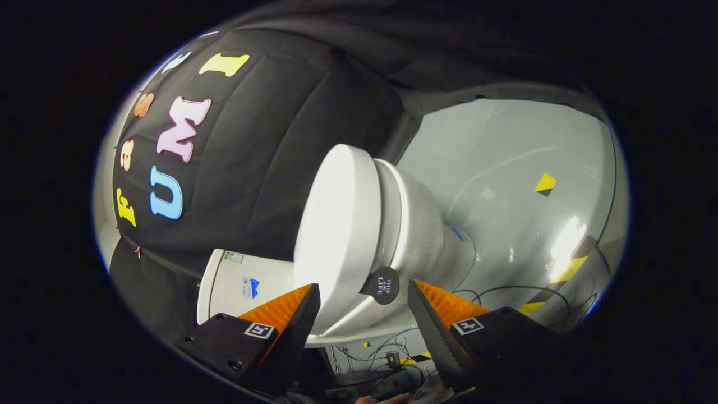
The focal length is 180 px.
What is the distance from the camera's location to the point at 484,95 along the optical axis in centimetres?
51.9

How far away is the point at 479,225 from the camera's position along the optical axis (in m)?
0.47

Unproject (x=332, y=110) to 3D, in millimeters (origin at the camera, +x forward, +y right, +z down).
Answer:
(745, -145, -535)

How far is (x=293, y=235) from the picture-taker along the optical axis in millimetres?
1019

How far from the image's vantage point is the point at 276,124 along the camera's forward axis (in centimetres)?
68.1

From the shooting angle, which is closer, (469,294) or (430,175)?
(469,294)

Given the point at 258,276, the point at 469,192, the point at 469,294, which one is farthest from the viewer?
the point at 469,192

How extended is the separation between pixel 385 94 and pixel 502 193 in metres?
0.79

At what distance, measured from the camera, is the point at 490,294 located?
345mm

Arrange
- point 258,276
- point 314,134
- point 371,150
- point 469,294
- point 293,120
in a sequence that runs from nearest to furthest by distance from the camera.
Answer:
point 469,294 < point 258,276 < point 293,120 < point 314,134 < point 371,150

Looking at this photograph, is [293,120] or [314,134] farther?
[314,134]

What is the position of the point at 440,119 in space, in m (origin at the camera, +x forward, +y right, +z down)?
(0.722, 0.363, -0.489)

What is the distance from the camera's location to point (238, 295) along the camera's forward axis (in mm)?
357

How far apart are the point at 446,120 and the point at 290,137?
2.369ft

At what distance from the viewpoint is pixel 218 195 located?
726 mm

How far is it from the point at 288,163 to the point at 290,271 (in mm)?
570

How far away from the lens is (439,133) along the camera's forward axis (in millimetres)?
713

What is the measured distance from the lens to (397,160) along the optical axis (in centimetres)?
99.6

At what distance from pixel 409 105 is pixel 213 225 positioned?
136.1cm

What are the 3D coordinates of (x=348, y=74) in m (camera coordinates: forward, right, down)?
(0.663, -0.073, -0.756)

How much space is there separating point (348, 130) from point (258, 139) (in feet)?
1.42

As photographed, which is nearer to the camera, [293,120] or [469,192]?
[469,192]

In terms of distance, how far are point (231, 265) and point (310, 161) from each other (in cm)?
63.2
